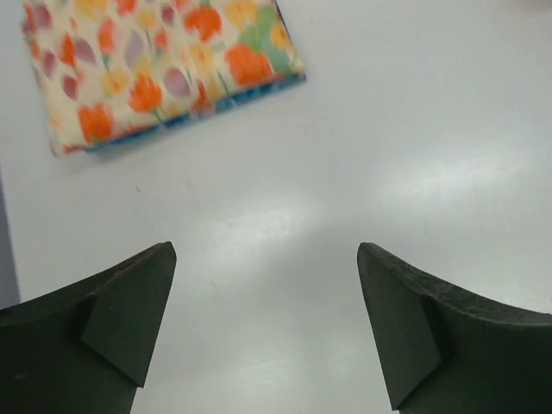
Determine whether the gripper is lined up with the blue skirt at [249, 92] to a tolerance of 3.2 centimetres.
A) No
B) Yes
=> A)
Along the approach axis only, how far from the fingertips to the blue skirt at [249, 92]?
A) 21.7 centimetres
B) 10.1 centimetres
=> A)
